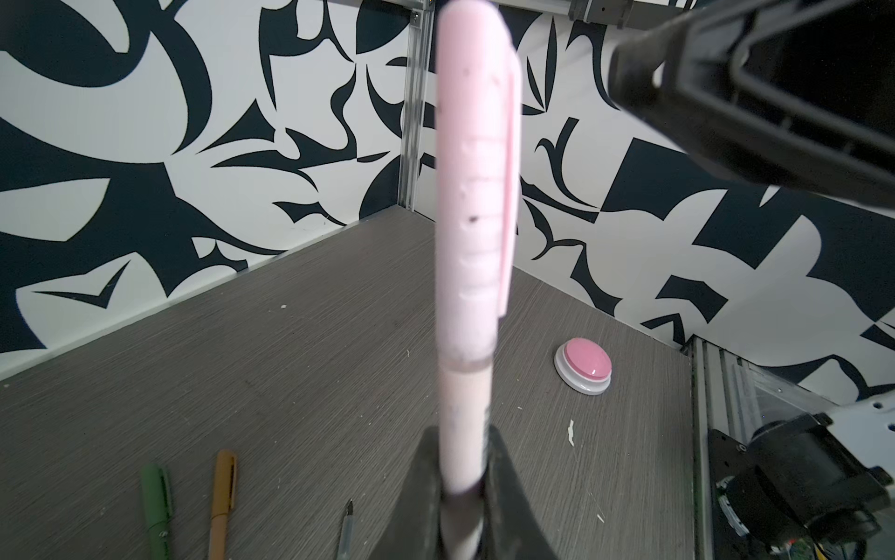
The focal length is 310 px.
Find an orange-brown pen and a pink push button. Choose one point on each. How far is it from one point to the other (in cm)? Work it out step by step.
Orange-brown pen: pixel (225, 469), depth ~ 30.9 cm
Pink push button: pixel (582, 362), depth ~ 47.6 cm
Difference across the image ~ 42.3 cm
Depth difference = 47.6 - 30.9 = 16.7 cm
Distance = sqrt(difference across the image**2 + depth difference**2) = sqrt(42.3**2 + 16.7**2) = 45.5 cm
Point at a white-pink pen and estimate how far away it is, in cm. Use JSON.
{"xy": [477, 61], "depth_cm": 4.9}
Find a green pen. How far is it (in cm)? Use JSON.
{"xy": [154, 475], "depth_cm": 29.5}
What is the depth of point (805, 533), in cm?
31.5
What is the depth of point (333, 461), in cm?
34.1
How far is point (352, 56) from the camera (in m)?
0.584
